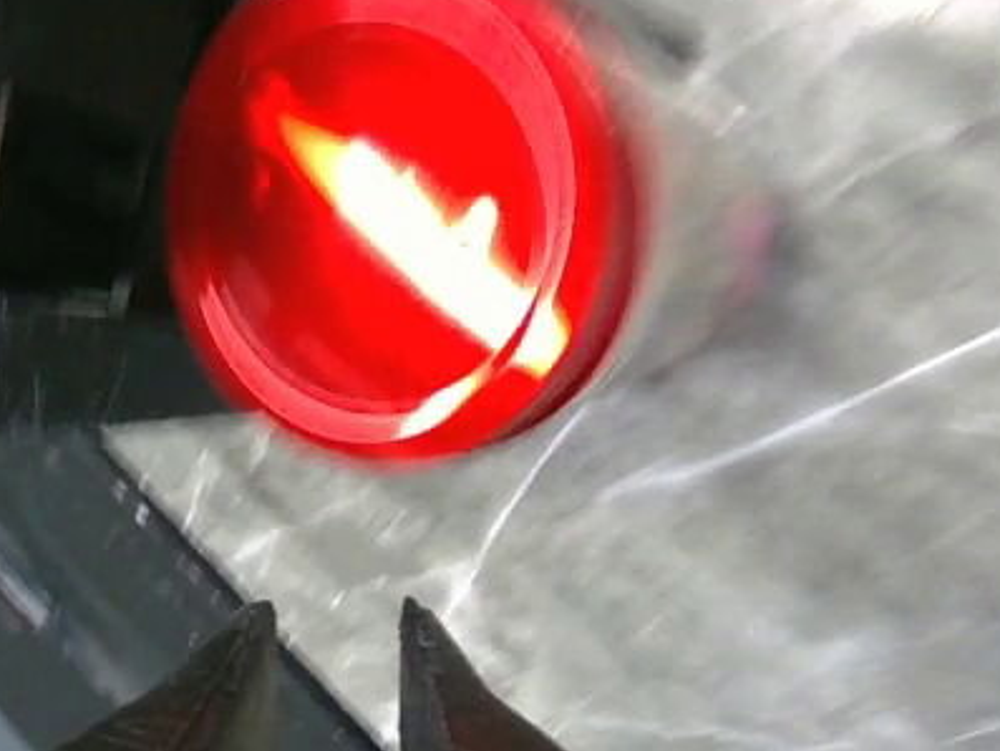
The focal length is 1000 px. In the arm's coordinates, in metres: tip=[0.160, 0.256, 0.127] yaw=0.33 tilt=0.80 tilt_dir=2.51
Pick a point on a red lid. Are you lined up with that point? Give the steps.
Red lid: at (404, 195)
Where the gripper would land if it went straight down: (589, 479)
Error right in the picture ~ 0.016 m (measured parallel to the ground, though from here the point appears left of the landing spot)
Error up in the picture ~ 0.061 m
Picture right, in the arm's axes = (cos(yaw), sin(yaw)) = (cos(0.33), sin(0.33)) = (0.946, 0.324)
Picture up, in the arm's axes = (-sin(yaw), cos(yaw)) = (-0.324, 0.946)
Move = error right * picture right + error up * picture up = 0.016 * (0.946, 0.324) + 0.061 * (-0.324, 0.946) = (-0.005, 0.063) m
Target = tip + move = (0.160, 0.256) + (-0.005, 0.063) = (0.155, 0.319) m
Length of the move = sqrt((-0.005)**2 + 0.063**2) = 0.063 m
Lined up (within 0.02 m)? 0.063 >= 0.02, so no
